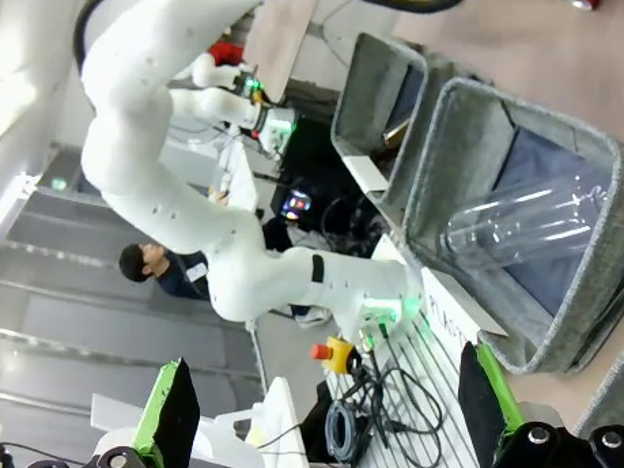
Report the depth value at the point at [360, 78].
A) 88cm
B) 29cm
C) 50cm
A
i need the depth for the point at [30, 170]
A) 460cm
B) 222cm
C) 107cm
A
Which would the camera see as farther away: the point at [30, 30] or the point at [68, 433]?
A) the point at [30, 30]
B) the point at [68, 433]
A
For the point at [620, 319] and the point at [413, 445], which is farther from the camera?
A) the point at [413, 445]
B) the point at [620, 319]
A
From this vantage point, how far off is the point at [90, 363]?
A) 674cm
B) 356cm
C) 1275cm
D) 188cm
B
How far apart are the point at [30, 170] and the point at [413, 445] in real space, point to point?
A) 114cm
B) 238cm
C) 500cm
C
